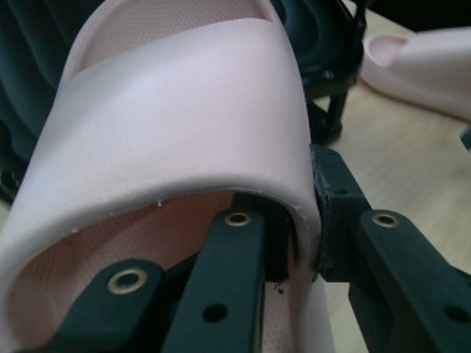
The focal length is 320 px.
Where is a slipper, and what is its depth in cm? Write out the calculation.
Position in the image: (434, 69)
Opposite edges: (433, 108), (459, 29)
Apparent size = sqrt((459 - 433)**2 + (108 - 29)**2) = 83 px
Actual size ~ 8.9 cm
Distance = focal length * actual size / apparent size = 320 * 8.9 / 83 = 34.3 cm
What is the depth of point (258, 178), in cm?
7.9
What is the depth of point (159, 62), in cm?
11.0
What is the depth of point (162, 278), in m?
0.063
